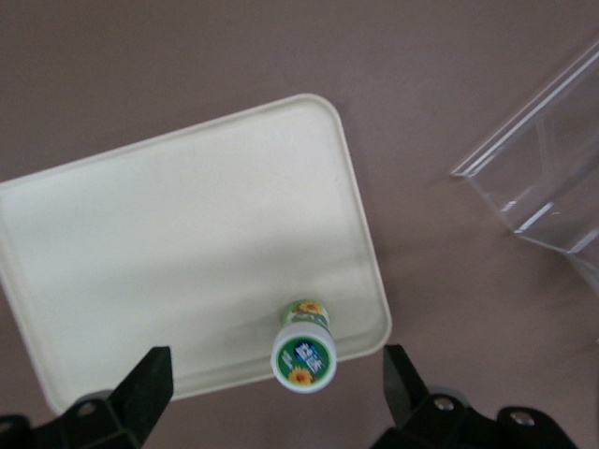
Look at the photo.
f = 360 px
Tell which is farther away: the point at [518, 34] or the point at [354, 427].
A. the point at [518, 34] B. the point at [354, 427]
B
